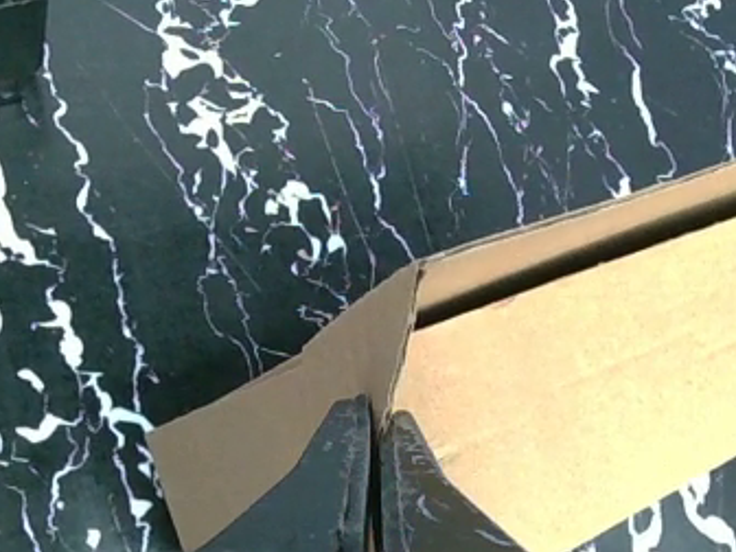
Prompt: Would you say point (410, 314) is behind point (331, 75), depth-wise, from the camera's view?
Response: nope

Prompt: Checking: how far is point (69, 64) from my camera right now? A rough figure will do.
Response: Its depth is about 39cm.

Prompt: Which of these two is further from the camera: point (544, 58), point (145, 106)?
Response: Farther: point (544, 58)

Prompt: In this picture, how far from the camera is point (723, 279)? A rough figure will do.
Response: 23cm or so.

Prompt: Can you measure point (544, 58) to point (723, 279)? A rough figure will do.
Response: About 28cm apart.

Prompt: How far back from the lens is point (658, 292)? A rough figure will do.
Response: 22cm from the camera.

